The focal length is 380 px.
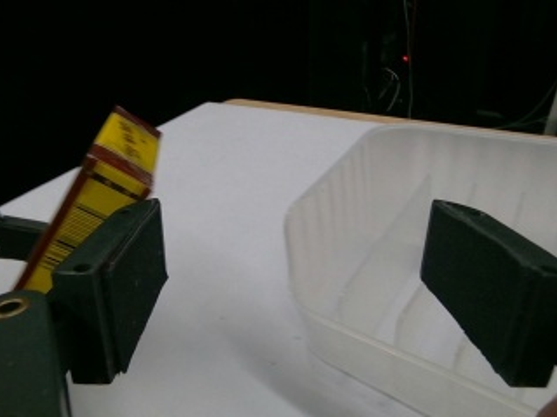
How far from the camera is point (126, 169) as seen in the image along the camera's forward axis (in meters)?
0.127

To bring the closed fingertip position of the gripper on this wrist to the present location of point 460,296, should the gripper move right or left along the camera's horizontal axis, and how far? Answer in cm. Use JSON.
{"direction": "right", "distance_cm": 4.0}

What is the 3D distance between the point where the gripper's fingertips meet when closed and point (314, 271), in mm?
122

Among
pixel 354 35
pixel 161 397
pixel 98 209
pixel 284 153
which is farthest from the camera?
pixel 354 35

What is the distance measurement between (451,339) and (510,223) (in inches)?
3.23

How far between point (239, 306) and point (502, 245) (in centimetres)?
21.9

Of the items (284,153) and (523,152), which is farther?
(284,153)

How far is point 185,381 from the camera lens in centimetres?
23.1

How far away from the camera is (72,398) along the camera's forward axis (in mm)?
229

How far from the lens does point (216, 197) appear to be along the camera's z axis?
15.77 inches

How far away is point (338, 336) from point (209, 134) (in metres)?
0.411

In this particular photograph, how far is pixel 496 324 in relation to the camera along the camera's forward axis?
0.258 feet

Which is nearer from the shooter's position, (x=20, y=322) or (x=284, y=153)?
(x=20, y=322)

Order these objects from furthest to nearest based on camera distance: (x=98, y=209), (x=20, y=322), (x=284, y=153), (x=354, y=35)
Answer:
(x=354, y=35), (x=284, y=153), (x=98, y=209), (x=20, y=322)

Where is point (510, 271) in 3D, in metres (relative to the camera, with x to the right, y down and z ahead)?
(0.044, 0.012, 0.074)

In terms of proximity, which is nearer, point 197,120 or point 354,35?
point 197,120

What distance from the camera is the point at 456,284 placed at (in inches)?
3.66

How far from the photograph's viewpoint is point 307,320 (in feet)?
0.651

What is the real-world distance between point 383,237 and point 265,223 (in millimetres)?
156

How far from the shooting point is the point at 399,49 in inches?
77.07

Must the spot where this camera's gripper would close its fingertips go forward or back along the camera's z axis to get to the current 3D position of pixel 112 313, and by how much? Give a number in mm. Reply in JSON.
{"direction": "back", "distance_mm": 43}

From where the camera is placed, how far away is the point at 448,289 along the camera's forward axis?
0.318 feet

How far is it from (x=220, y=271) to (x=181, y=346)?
0.232 feet

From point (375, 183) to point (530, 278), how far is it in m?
0.205

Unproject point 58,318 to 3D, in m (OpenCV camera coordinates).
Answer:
(-0.040, 0.020, 0.066)

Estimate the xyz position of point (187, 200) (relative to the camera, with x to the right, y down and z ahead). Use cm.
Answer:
(-9.8, -0.8, 40.2)

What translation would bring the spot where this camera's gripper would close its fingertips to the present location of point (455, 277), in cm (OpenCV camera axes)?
(4.0, 1.0, -1.9)
